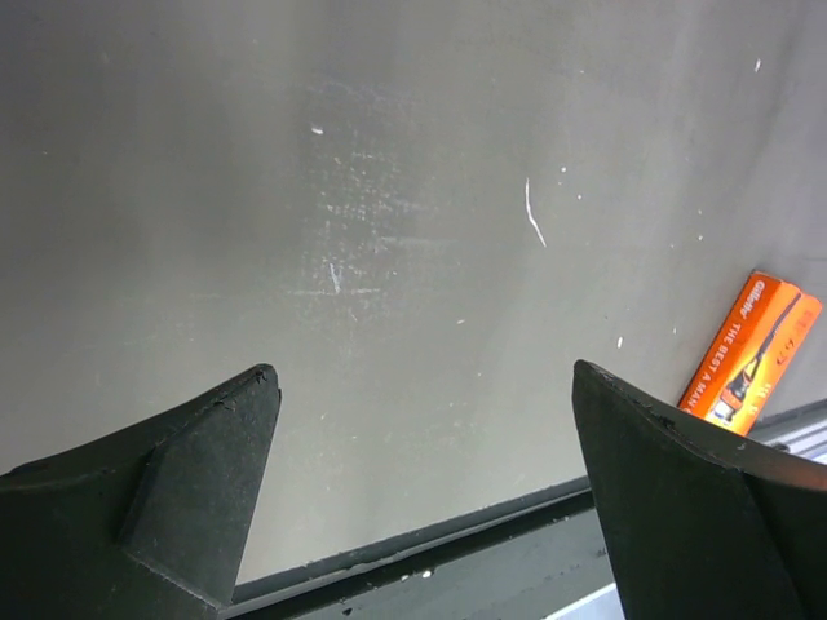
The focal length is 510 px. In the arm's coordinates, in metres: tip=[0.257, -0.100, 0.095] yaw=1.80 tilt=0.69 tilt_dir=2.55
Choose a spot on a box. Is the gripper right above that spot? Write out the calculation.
Box: pixel (770, 319)
Spot straight below the gripper: (324, 289)
Error right in the image ~ 0.357 m
Error up in the image ~ -0.094 m
Image right, in the arm's axes = (cos(yaw), sin(yaw)) = (cos(1.80), sin(1.80)) = (-0.227, 0.974)
Image up, in the arm's axes = (-sin(yaw), cos(yaw)) = (-0.974, -0.227)
Move = error right * image right + error up * image up = 0.357 * (-0.227, 0.974) + (-0.094) * (-0.974, -0.227) = (0.011, 0.369) m
New position = tip + move = (0.257, -0.100) + (0.011, 0.369) = (0.268, 0.269) m
Distance to move = sqrt(0.011**2 + 0.369**2) = 0.369 m
Lined up (within 0.02 m)? 0.369 >= 0.02, so no
